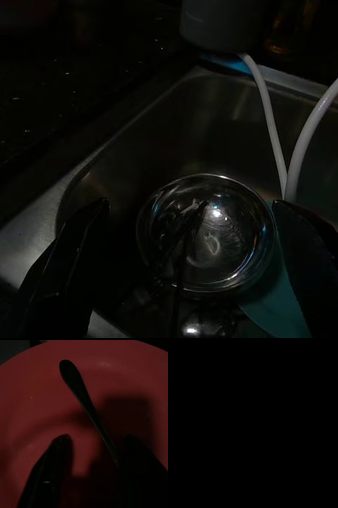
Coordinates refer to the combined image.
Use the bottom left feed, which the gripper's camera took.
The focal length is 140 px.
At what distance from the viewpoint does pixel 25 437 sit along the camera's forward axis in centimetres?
11.5

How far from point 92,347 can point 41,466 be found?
10.5 centimetres

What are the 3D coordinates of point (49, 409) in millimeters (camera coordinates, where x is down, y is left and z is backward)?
(-12, 29, -120)

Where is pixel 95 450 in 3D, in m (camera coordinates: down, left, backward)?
(0.020, -0.008, -0.105)

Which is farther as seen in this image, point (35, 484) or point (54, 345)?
point (54, 345)

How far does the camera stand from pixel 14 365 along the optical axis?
0.405 ft

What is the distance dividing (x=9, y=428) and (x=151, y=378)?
12.6 cm

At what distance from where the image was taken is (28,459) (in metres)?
0.105

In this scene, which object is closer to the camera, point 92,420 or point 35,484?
point 35,484

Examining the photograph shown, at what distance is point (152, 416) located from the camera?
110 mm

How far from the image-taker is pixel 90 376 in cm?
12.5

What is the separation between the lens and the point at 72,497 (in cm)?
9.9

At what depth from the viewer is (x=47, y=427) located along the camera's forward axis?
0.115 metres

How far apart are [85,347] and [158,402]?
0.253ft

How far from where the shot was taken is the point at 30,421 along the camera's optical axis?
0.117 meters
